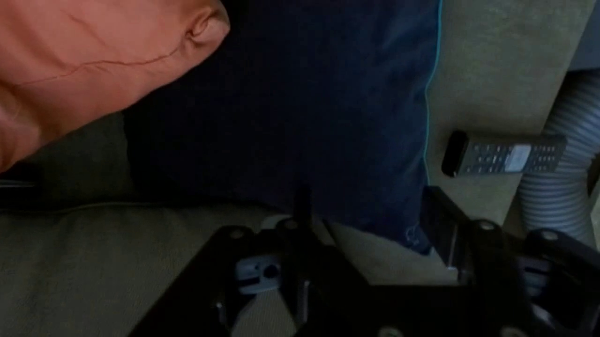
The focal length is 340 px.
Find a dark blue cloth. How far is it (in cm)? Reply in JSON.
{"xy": [294, 113], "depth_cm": 35.5}
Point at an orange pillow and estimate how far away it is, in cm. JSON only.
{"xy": [92, 52], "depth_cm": 27.0}
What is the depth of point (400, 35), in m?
0.345
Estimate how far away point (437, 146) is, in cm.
41.7
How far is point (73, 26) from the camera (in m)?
0.254
